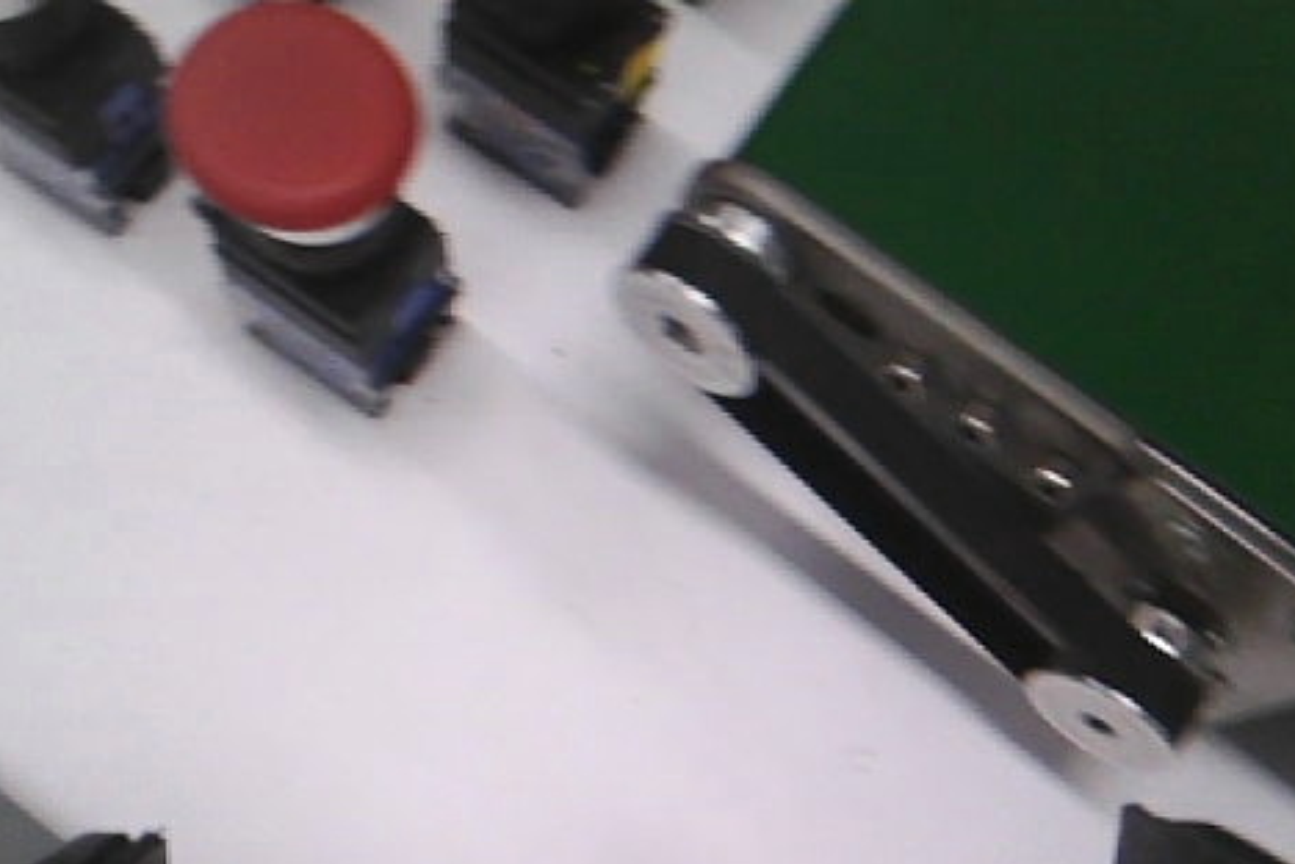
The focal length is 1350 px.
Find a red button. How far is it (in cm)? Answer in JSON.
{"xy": [291, 103], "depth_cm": 20.7}
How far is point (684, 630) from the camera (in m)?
0.270
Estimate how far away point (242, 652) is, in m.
0.259
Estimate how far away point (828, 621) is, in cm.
27.4
